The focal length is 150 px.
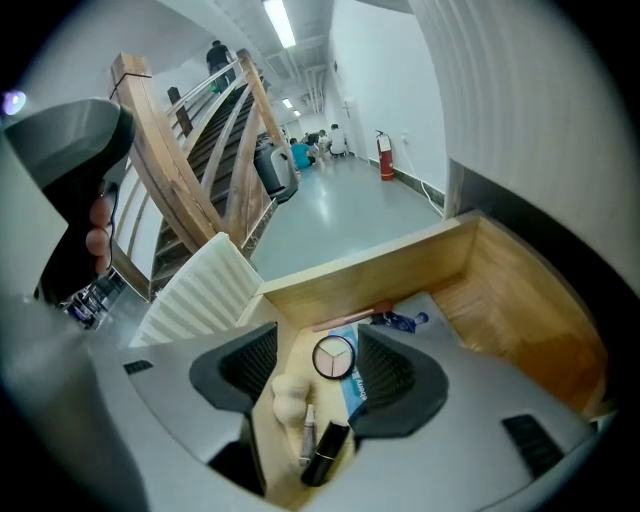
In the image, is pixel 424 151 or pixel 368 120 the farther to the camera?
pixel 368 120

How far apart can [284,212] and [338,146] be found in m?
3.520

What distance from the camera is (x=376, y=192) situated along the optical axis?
1.308 metres

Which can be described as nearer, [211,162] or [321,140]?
[211,162]

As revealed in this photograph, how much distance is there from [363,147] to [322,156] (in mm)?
2383

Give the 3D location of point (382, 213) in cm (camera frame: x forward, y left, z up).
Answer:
(101.7, -44.5, 27.9)

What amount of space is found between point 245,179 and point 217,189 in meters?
0.271

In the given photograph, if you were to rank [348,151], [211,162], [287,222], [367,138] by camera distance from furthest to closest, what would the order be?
[348,151], [367,138], [287,222], [211,162]

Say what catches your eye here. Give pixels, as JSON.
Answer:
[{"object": "pinkish stick", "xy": [350, 318]}, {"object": "round compact", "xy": [333, 357]}, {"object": "black lipstick", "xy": [327, 453]}, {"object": "beige sponge", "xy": [284, 395]}, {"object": "blue packet", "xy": [353, 389]}, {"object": "thin tube", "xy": [308, 425]}]

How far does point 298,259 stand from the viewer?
935 mm

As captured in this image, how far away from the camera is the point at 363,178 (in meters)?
1.732

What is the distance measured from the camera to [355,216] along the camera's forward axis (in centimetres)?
110.9

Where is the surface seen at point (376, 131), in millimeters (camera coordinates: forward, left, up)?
(1476, -680, 1459)

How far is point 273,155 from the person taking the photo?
1570mm

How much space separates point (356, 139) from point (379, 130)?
57.27 inches

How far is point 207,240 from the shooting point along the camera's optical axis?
1.921ft

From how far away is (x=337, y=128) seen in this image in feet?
11.526

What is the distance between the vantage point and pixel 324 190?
5.917 feet
